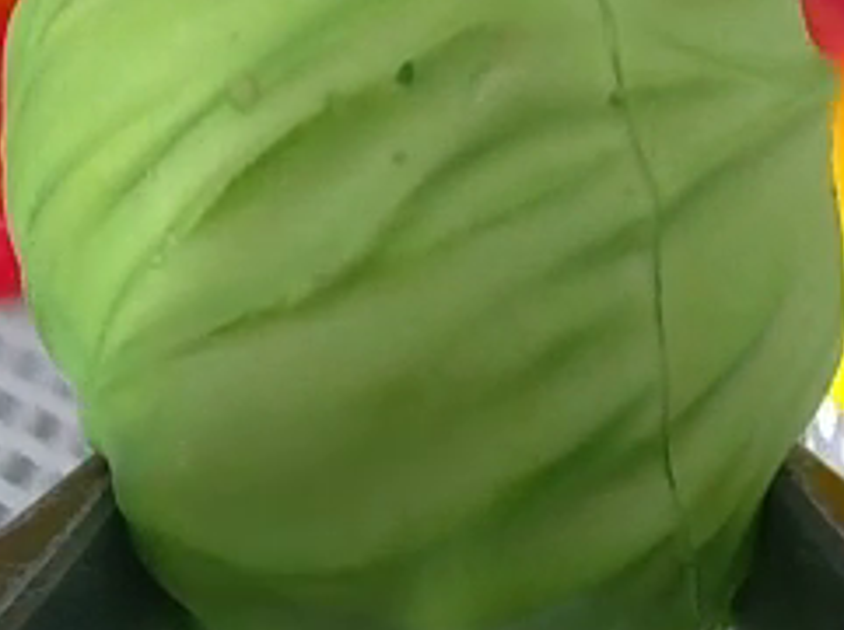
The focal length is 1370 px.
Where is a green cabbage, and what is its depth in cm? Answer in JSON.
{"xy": [425, 92], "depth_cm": 10.6}
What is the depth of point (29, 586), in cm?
9.9
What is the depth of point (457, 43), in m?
0.11
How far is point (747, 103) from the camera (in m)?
0.12
